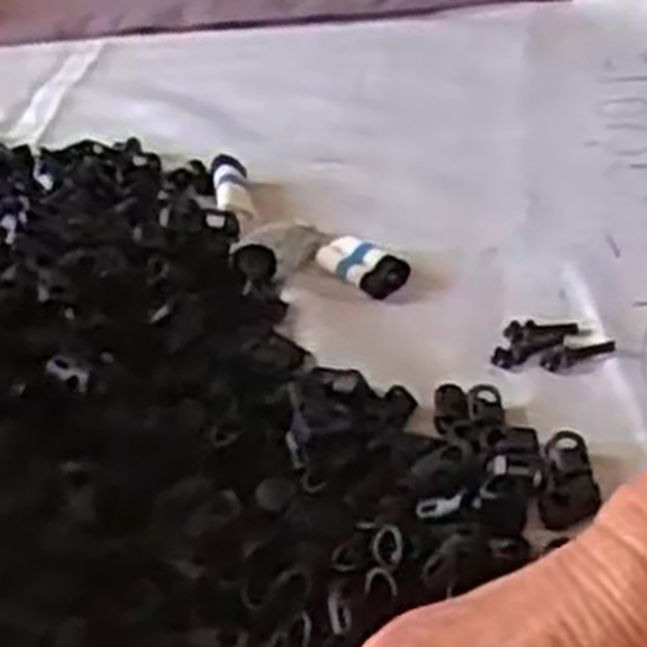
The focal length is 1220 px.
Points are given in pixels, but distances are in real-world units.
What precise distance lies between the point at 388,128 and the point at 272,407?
22.4 cm

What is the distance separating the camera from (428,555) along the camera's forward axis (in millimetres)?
380

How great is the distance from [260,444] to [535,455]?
95 mm

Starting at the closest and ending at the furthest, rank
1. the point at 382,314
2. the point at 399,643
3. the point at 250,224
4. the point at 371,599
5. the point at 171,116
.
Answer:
the point at 399,643 → the point at 371,599 → the point at 382,314 → the point at 250,224 → the point at 171,116

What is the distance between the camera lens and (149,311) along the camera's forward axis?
1.571 feet

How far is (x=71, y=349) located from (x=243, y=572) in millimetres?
103

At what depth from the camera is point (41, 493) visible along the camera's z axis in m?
0.402

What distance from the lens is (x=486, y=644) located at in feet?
0.903

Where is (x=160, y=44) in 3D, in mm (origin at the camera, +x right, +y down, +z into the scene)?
(-99, -172, 759)

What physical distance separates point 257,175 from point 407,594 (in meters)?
0.292

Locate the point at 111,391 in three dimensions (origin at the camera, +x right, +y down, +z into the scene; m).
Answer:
(-0.071, 0.023, 0.429)

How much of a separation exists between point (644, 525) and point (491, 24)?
44.1 centimetres

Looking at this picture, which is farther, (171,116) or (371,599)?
(171,116)

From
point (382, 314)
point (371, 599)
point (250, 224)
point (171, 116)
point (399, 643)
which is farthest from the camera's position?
point (171, 116)

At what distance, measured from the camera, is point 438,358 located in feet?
1.556

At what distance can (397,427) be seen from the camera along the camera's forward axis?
435 millimetres

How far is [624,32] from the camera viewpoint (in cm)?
63.2

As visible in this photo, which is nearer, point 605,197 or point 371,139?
point 605,197

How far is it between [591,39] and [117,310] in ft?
1.033

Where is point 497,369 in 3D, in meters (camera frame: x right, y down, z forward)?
(0.067, 0.018, 0.464)

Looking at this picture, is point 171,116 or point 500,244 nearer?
point 500,244

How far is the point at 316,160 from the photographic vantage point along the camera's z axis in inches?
24.25

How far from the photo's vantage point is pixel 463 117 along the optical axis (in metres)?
0.612
